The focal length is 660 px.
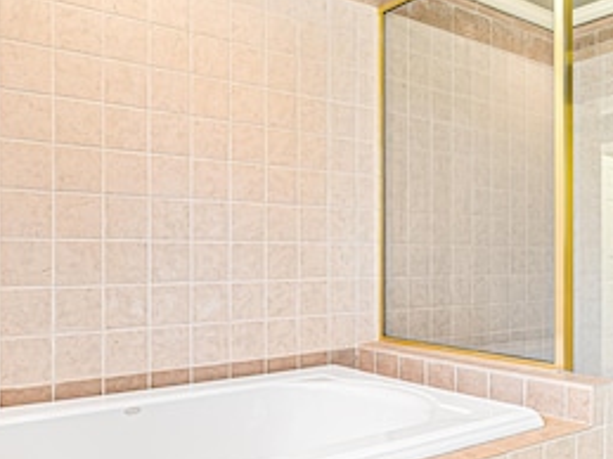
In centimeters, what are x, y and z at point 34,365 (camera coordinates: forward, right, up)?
(211, -84, -43)

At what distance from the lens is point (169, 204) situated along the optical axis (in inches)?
93.5

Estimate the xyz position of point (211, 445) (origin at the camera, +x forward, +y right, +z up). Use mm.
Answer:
(2187, -311, -732)

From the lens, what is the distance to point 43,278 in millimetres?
2131

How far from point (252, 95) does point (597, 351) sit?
160 centimetres

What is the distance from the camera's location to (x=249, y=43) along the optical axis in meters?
2.61

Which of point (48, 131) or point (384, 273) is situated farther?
point (384, 273)

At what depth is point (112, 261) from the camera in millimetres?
2254

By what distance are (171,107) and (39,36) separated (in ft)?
1.47

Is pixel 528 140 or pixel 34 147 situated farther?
pixel 528 140

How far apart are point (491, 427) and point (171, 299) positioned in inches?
47.6

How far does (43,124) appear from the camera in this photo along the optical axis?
217 centimetres

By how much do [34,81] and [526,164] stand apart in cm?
176

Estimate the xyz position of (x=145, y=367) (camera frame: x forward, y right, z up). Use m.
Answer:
(2.30, -0.55, -0.49)

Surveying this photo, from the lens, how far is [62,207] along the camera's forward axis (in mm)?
2174

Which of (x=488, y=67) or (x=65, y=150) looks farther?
(x=488, y=67)

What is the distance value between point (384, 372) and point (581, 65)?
1.36 metres

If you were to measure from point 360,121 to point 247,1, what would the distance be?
669 millimetres

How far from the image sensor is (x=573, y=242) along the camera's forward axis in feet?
7.34

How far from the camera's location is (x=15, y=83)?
84.1 inches

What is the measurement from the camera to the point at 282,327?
2.61m
